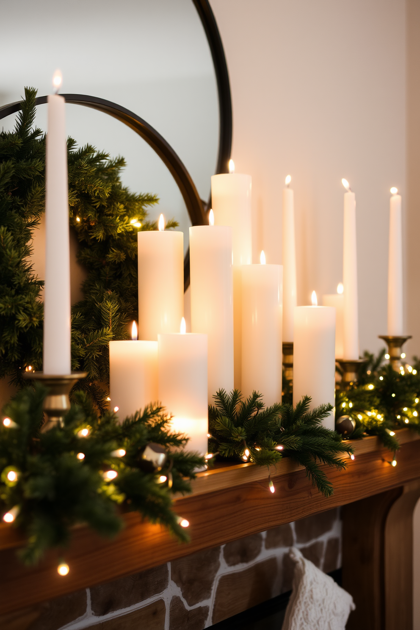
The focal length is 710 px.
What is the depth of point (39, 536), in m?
0.531
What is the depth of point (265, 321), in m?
0.809
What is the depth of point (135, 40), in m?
0.891
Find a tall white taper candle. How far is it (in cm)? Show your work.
Location: (55, 245)
Edge pixels: (55, 84), (58, 374)
Apparent span = sqrt((58 - 55)^2 + (374 - 84)^2) = 290 px
True span ≈ 25.6 cm
Depth = focal length * true span / apparent span = 710 * 25.6 / 290 = 62.7 cm
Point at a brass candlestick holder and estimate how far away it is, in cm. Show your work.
Location: (55, 394)
Edge pixels: (51, 428), (56, 375)
Apparent span = sqrt((56 - 51)^2 + (428 - 375)^2) = 53 px
True span ≈ 4.8 cm
Depth = focal length * true span / apparent span = 710 * 4.8 / 53 = 64.3 cm
